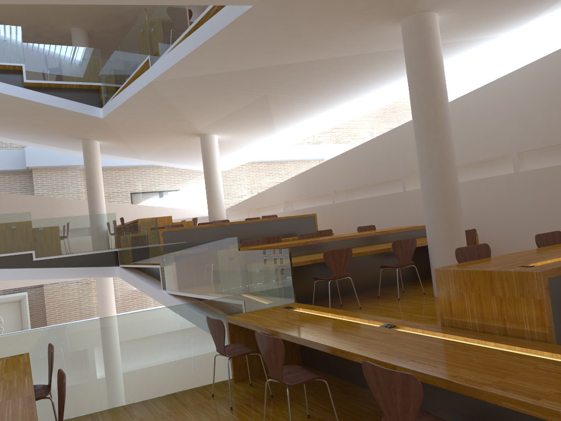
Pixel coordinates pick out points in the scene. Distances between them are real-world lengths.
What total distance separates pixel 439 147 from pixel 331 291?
2.28 m

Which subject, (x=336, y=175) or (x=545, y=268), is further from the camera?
(x=336, y=175)

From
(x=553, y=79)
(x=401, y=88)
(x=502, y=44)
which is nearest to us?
(x=553, y=79)

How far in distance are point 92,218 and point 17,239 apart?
4.66 ft

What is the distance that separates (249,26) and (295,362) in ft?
12.3

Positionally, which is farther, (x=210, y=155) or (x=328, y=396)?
(x=210, y=155)

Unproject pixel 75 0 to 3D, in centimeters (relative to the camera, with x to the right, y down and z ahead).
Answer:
(-180, -184, 427)

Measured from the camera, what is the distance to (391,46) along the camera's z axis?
22.1ft

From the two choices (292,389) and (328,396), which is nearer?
(328,396)

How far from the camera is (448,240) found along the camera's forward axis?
5.46 meters

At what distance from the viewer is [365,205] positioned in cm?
958

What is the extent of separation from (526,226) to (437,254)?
1.91m

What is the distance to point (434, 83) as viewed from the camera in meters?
5.52

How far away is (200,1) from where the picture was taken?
474cm

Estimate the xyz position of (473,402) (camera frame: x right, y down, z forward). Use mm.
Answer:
(1185, 1182, 2990)

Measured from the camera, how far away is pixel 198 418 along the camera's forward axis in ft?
12.1

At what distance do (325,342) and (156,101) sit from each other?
274 inches

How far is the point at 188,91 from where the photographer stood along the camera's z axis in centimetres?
832

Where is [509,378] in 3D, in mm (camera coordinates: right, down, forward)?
(996, 731, 2116)

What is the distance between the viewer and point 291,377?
3225 millimetres

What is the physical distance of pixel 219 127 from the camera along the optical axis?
36.8 feet

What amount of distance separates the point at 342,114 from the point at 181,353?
23.0 feet

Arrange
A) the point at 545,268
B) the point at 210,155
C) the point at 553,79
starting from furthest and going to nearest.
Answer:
the point at 210,155
the point at 553,79
the point at 545,268
